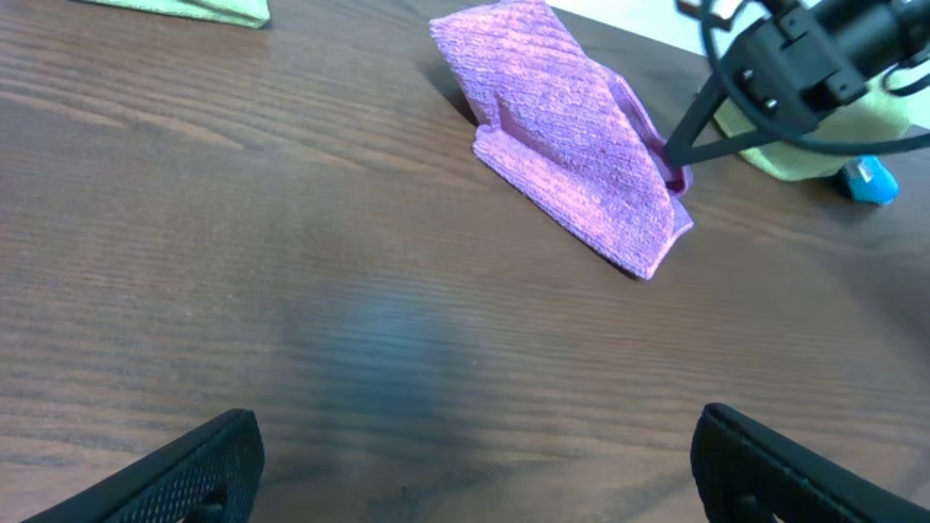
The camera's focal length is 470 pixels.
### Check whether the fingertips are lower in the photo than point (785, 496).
no

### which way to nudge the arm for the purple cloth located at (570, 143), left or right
right

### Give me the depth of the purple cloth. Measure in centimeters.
31.7 centimeters

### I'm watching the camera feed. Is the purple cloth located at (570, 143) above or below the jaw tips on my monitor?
above

